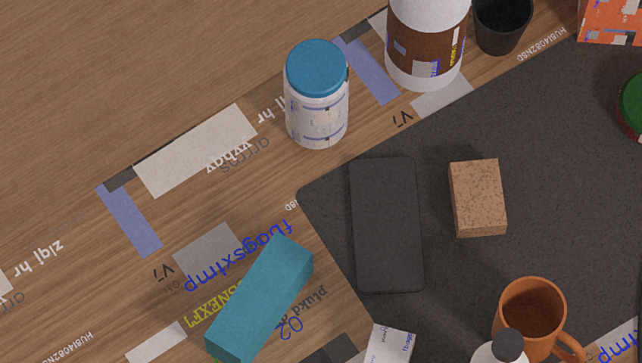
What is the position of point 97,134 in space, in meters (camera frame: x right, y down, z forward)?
(-0.337, -0.070, 2.774)

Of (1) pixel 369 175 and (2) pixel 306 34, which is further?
(2) pixel 306 34

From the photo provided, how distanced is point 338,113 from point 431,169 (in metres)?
0.138

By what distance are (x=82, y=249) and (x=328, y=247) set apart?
0.269 m

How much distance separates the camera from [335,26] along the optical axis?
283.9 cm

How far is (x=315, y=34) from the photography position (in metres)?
2.834

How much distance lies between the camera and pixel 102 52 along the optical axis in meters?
2.824

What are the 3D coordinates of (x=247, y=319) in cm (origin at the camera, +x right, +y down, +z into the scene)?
(-7.7, 14.4, 192.6)

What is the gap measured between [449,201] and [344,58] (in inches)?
8.58

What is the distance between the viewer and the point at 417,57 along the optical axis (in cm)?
200.4

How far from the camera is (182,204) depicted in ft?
6.690

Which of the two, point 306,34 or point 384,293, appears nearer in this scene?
point 384,293

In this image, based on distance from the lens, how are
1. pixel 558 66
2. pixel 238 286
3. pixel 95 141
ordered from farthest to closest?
pixel 95 141 → pixel 558 66 → pixel 238 286

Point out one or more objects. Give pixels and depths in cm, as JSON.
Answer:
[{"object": "block", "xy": [260, 301], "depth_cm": 193.3}, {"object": "box", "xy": [477, 198], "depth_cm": 200.5}]

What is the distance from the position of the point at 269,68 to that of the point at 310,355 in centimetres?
91.4

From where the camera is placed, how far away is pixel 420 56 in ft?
6.560

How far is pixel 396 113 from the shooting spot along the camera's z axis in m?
2.078

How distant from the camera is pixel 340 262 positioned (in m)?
2.013
